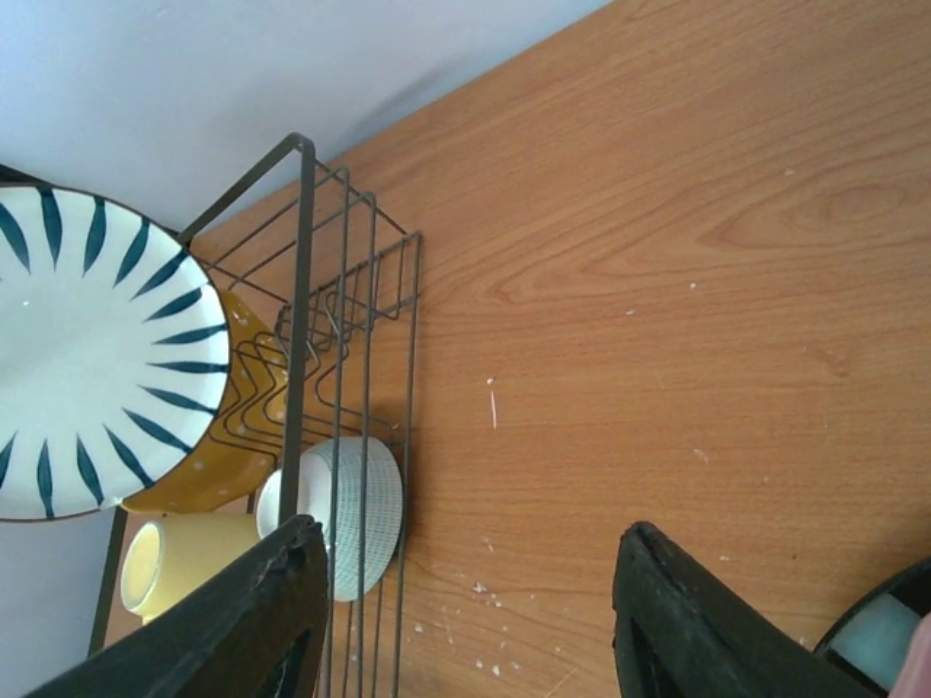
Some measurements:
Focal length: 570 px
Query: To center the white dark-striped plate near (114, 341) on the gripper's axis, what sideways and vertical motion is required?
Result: 23.6cm left / 9.7cm down
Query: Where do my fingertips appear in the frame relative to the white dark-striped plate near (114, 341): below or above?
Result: Below
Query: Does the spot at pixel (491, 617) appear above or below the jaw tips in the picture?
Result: Below
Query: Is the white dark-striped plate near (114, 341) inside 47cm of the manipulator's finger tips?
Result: Yes
